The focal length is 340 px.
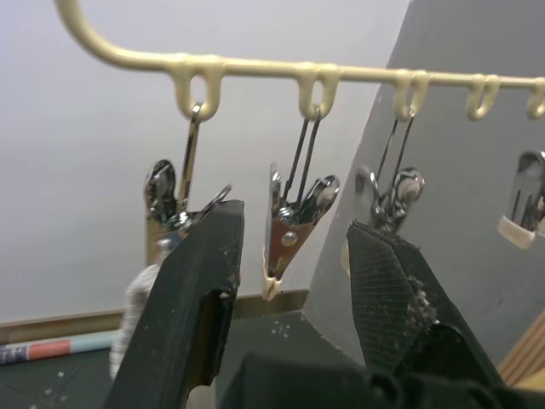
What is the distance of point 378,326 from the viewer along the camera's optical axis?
7.7cm

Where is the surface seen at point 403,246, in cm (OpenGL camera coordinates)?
(3.2, -1.1, -8.2)

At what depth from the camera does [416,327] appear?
0.06 metres

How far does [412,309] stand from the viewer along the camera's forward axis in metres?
0.07

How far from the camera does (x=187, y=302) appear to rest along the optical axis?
0.200 ft

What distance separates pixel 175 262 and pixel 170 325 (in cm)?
1.7

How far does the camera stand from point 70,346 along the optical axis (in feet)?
2.83

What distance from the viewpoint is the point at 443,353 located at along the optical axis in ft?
0.20

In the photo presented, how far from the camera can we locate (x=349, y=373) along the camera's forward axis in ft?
0.16

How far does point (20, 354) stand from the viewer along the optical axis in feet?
2.69

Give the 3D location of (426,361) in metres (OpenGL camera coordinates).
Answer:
(0.030, -0.031, -0.064)

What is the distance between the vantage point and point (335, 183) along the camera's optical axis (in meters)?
0.16

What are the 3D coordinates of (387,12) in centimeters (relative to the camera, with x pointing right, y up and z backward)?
(29.6, 48.5, -85.4)
